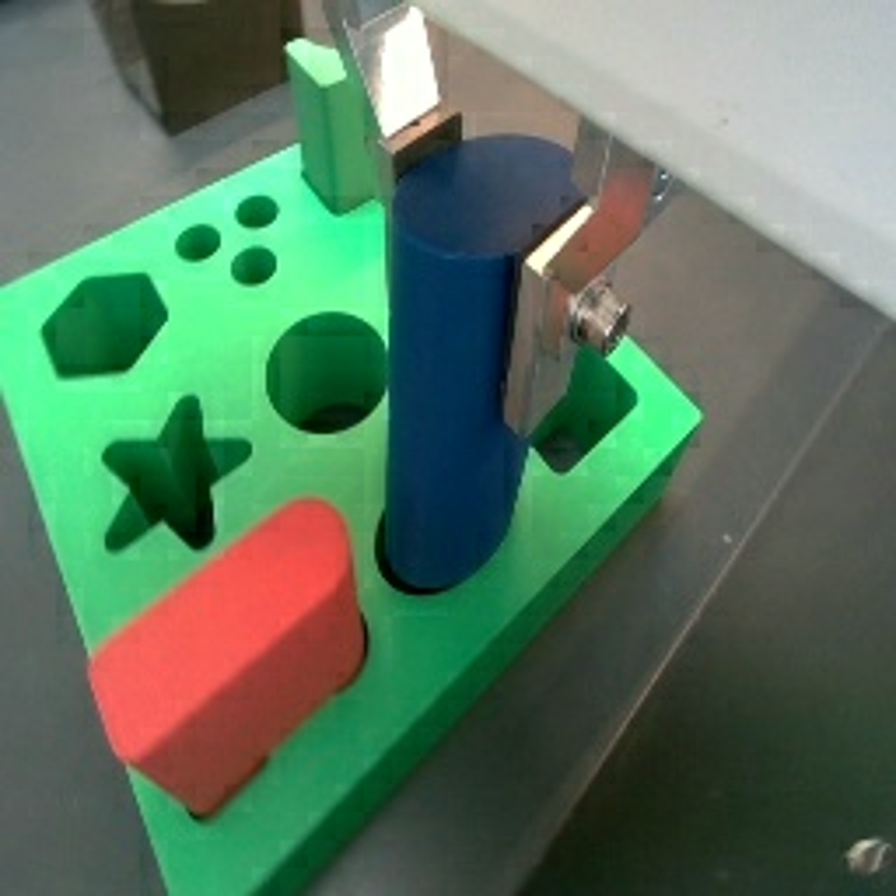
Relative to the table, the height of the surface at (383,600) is 4.9 cm.
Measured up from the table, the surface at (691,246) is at 0.0 cm.
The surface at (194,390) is 4.9 cm above the table.
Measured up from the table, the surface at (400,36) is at 16.7 cm.
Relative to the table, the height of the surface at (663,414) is 4.8 cm.
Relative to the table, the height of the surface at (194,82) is 2.2 cm.
